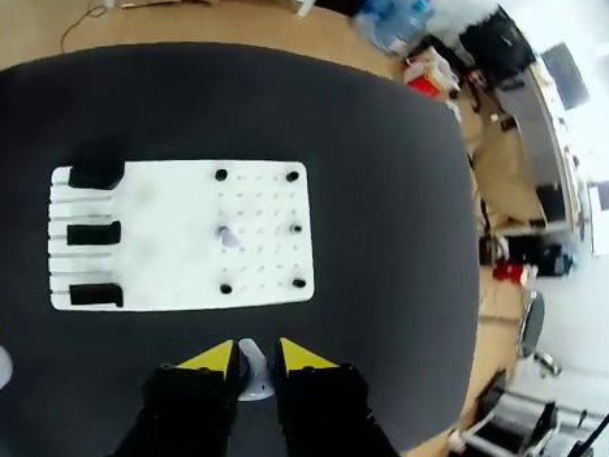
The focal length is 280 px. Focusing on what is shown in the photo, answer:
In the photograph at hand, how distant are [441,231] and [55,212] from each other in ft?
1.75

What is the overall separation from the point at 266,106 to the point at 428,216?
0.944 feet

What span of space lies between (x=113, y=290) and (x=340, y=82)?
0.39 m

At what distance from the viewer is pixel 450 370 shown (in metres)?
0.41

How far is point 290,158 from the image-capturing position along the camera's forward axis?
0.32 meters

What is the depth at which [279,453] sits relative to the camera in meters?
0.28

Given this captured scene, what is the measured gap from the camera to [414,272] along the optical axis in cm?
37.9

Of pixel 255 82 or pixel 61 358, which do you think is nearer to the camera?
pixel 61 358

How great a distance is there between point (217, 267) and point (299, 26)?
1.57 m

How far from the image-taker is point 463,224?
44.5 centimetres

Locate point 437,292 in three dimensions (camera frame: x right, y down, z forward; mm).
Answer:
(217, 98, 398)

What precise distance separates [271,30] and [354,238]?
4.605ft

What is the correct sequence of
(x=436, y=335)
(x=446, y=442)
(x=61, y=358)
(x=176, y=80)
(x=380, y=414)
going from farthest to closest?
1. (x=446, y=442)
2. (x=436, y=335)
3. (x=380, y=414)
4. (x=176, y=80)
5. (x=61, y=358)

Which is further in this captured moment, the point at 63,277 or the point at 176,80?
the point at 176,80

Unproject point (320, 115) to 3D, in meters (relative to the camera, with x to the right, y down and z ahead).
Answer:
(0.025, -0.150, 0.344)

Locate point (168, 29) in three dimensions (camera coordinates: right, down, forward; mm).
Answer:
(-633, -1030, 992)

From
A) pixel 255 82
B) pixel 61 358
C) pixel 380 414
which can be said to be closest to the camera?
pixel 61 358

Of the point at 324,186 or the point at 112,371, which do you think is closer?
the point at 112,371

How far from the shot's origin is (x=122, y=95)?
0.25m

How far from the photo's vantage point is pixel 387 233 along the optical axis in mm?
364

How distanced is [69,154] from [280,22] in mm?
1486

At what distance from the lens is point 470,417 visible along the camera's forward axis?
1.55 meters

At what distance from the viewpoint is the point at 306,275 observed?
0.31 metres
